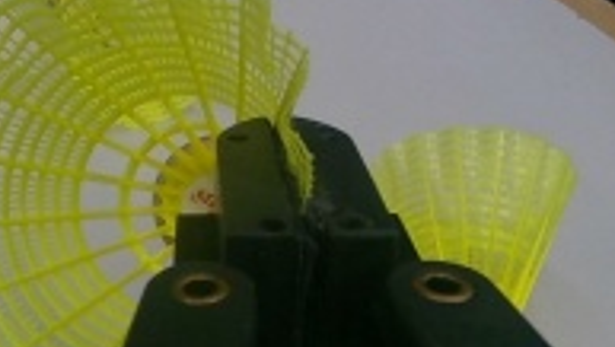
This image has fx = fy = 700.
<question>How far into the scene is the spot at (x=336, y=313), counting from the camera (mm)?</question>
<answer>80 mm from the camera.</answer>
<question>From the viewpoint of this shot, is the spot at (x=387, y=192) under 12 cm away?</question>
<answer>No</answer>
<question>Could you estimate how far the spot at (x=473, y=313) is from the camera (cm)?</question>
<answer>I'd say 7.0 cm.</answer>
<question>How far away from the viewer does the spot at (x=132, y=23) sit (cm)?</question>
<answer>About 13.3 cm.</answer>
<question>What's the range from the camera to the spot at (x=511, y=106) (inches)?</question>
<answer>Looks like 13.2 in.</answer>
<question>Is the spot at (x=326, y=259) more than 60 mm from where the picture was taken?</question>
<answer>Yes</answer>
